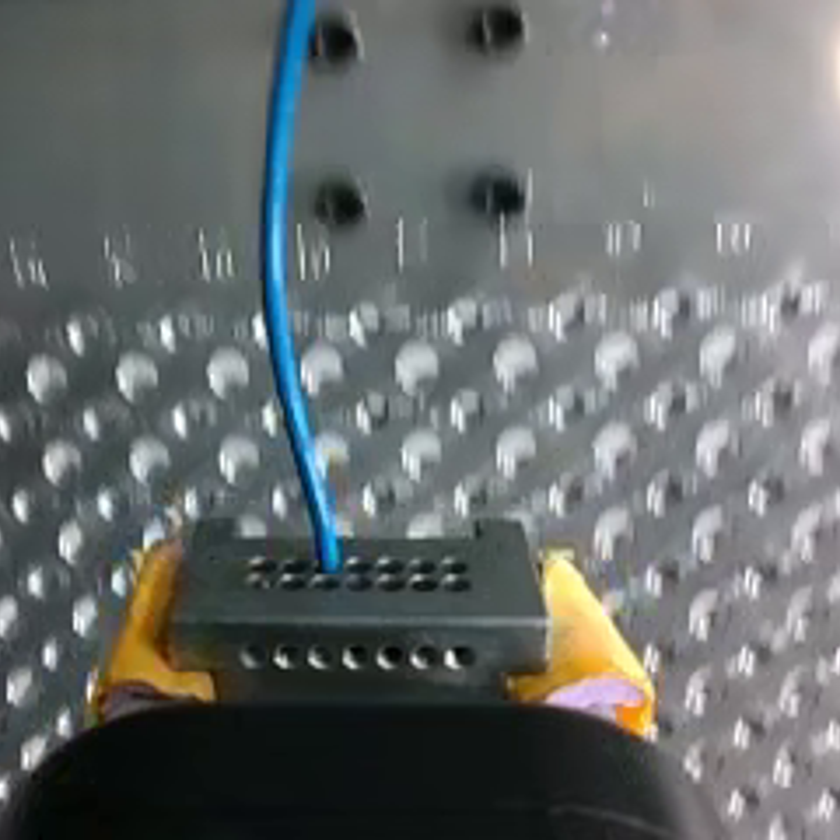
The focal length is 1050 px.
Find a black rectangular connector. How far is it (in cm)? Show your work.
Position in the image: (421, 624)
Opposite edges: (173, 612), (544, 612)
Apparent span = 544 - 173 = 371 px
True span ≈ 4.0 cm
Distance from the camera = focal length · true span / apparent span = 1050 · 4.0 / 371 = 11.3 cm
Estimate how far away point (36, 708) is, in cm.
26.0
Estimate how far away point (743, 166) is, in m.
0.195
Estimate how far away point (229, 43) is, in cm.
19.8
